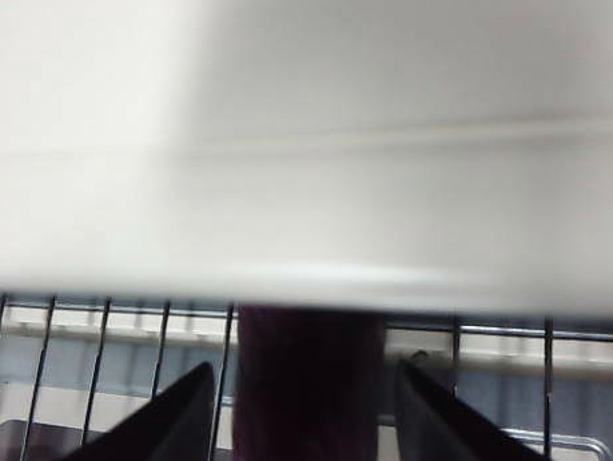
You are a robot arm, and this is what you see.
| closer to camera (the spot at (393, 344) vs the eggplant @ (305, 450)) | The eggplant @ (305, 450) |
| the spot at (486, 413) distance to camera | 18 centimetres |
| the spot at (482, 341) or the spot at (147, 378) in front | The spot at (482, 341) |
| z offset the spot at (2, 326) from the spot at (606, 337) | 8 centimetres |
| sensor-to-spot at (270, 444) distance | 13 centimetres |
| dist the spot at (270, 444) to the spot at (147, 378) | 11 centimetres |
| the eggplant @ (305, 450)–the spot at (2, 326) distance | 18 centimetres |
